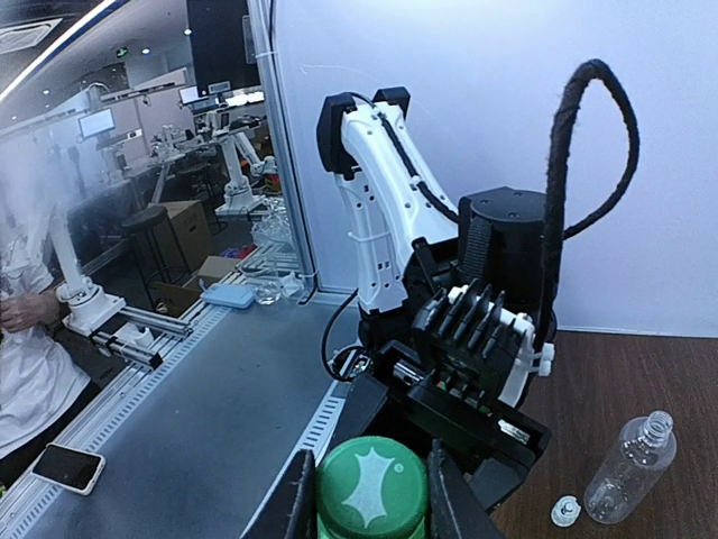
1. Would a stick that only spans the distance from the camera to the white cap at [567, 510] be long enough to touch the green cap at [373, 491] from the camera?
Yes.
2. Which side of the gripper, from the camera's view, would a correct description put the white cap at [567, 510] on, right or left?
Right.
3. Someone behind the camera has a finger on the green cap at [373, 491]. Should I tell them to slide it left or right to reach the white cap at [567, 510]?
Right.
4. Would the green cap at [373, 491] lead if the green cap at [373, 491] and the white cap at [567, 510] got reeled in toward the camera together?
Yes.
